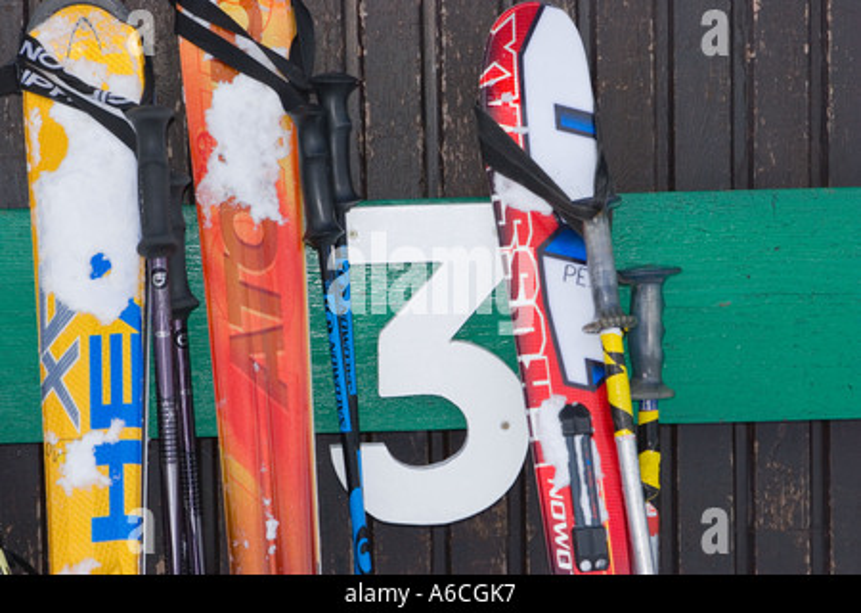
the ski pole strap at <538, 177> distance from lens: 1124 mm
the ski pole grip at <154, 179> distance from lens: 1047 mm
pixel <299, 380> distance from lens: 1121 mm
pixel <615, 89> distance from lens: 1260 mm
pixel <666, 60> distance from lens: 1265 mm
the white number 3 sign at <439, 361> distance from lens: 1228 mm
